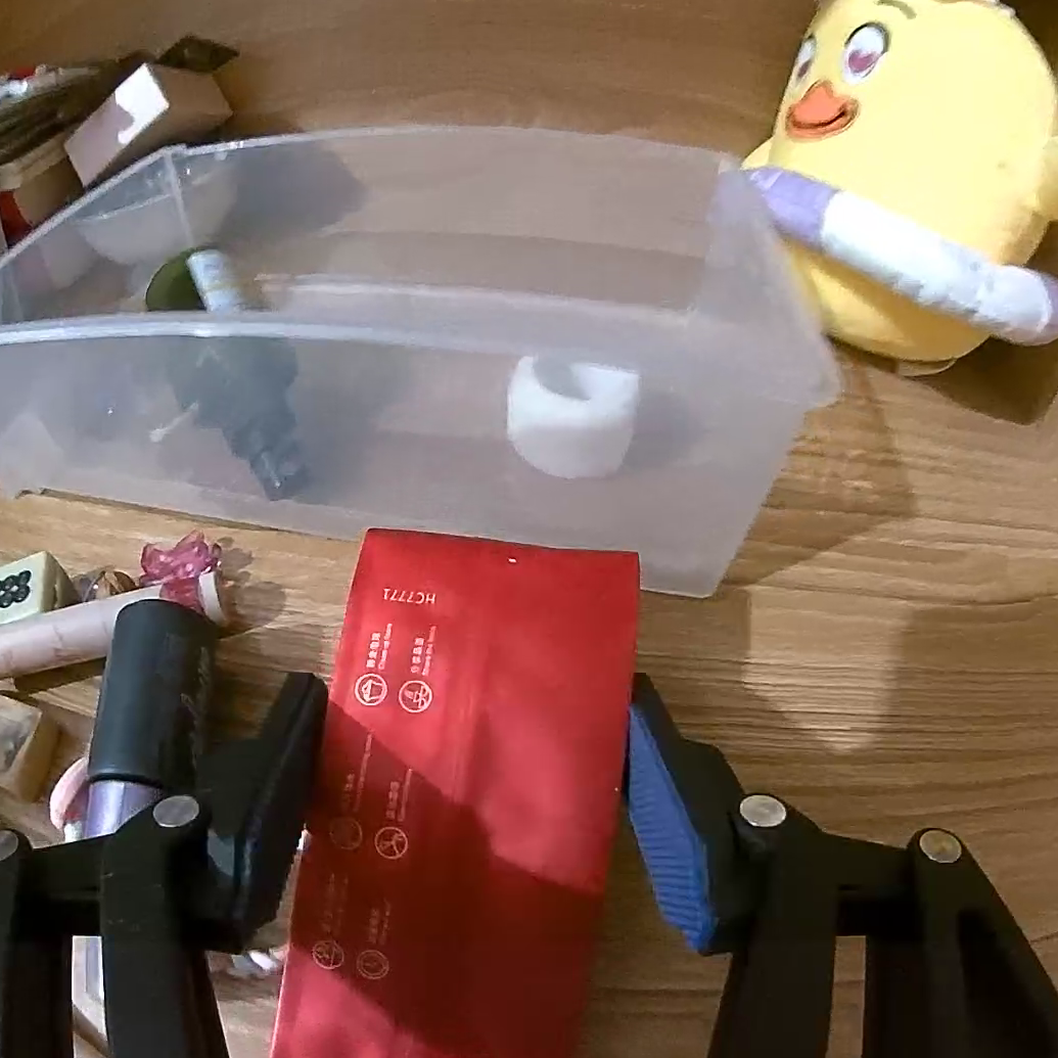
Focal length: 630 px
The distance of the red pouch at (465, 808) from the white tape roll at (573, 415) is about 3 inches.
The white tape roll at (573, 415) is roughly 1 inch across.
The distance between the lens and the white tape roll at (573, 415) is 5 inches.
